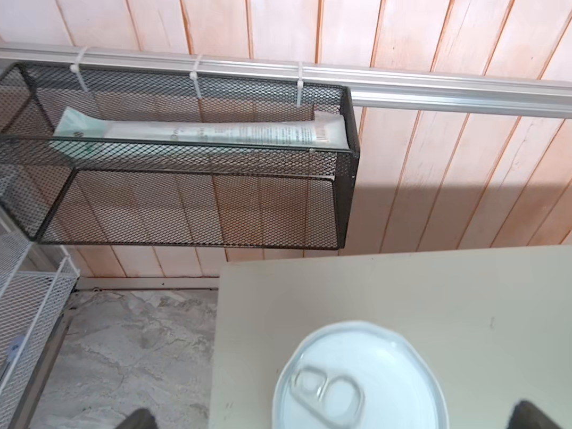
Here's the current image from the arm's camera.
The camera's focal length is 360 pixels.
The estimated depth of the silver pull-tab lid located at (359, 421) from the camera is 6 inches.
Relative to the camera, the spot at (492, 160) sits at a depth of 20 inches.
Along the camera's viewing axis, the spot at (301, 427) is 6 inches out.
The z-distance from the camera to the spot at (335, 62) is 16 inches.
The image puts the spot at (135, 55) at a depth of 16 inches.
Taking depth into account, the spot at (492, 160) and the silver pull-tab lid located at (359, 421) are 19 inches apart.
Measured from the camera, the spot at (134, 17) is 16 inches away.
